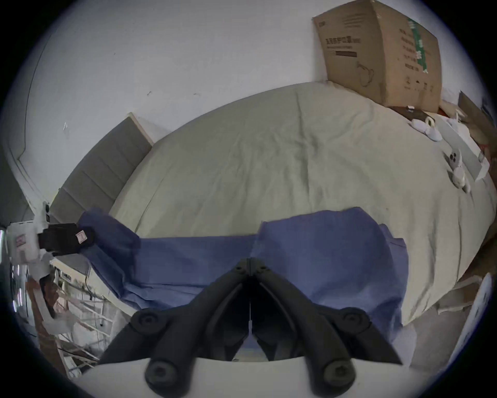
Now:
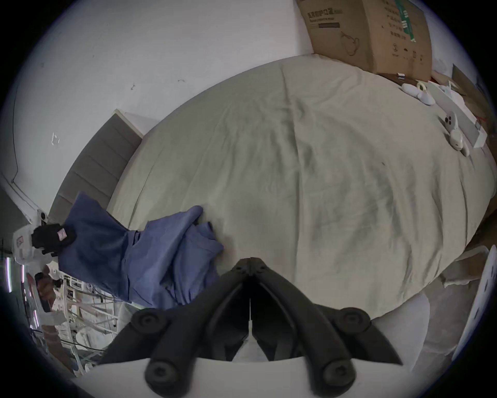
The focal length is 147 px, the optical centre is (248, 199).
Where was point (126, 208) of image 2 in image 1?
[132, 217]
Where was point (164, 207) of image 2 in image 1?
[173, 225]
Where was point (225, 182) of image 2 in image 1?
[237, 212]
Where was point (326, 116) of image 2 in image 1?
[338, 156]
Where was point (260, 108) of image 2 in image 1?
[275, 138]
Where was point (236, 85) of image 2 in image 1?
[251, 108]
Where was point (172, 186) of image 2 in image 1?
[182, 206]
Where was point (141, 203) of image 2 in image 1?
[148, 216]
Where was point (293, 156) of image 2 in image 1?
[304, 195]
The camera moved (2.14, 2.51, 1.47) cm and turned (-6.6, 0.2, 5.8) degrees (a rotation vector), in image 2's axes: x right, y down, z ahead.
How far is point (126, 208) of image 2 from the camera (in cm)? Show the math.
In image 1: (132, 217)
Lens distortion: too large to triangulate
Estimated depth ≈ 42.1 cm
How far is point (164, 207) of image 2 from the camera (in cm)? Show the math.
In image 1: (173, 225)
Lens distortion: too large to triangulate
Estimated depth ≈ 30.7 cm
